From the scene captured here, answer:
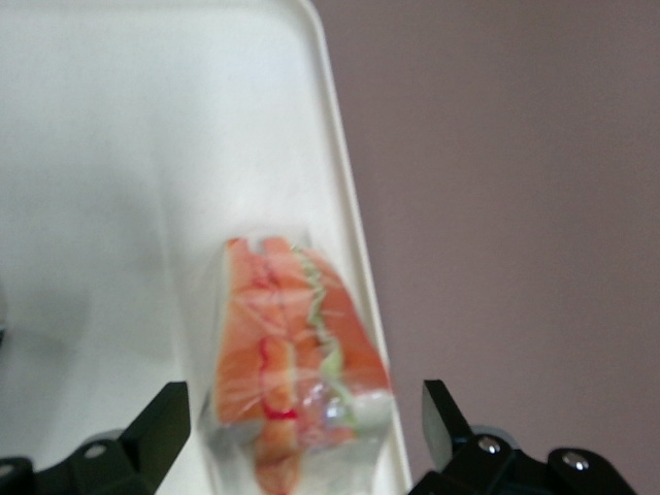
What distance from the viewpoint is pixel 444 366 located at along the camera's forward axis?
0.231 meters

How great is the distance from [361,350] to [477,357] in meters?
0.120

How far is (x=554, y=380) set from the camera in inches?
9.99

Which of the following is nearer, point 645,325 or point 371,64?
point 371,64

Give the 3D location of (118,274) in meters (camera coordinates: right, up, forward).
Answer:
(-0.099, -0.012, 0.181)

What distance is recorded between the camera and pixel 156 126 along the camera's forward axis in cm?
18.8

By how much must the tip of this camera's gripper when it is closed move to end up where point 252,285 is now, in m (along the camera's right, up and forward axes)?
(-0.023, 0.038, 0.005)

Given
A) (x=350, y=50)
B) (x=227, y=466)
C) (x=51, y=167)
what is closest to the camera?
(x=227, y=466)

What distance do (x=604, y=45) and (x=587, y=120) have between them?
58 mm

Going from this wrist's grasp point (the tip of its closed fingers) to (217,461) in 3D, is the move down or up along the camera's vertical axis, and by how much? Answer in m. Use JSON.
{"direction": "down", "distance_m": 0.027}

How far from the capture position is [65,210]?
17.6 centimetres

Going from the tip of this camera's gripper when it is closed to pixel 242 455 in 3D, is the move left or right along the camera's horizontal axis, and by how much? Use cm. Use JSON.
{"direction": "left", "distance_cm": 2.2}

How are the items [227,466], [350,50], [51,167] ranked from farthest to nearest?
[350,50], [51,167], [227,466]

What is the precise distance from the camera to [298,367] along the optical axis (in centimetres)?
13.9

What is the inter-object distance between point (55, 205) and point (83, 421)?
0.096 meters

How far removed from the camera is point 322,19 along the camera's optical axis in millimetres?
216

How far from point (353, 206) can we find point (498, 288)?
0.107 meters

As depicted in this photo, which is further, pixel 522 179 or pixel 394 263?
pixel 522 179

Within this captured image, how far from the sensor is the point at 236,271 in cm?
16.8

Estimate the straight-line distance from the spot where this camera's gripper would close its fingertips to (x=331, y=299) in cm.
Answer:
3.4

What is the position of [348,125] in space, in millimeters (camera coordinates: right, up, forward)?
(7, 68, 219)

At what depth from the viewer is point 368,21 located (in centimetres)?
22.4

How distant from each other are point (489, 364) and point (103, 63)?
26.1 centimetres

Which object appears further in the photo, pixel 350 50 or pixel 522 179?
pixel 522 179

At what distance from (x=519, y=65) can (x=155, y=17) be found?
0.217 metres

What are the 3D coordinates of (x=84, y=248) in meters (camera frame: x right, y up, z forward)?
(-0.113, 0.000, 0.177)

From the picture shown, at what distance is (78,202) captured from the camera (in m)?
0.177
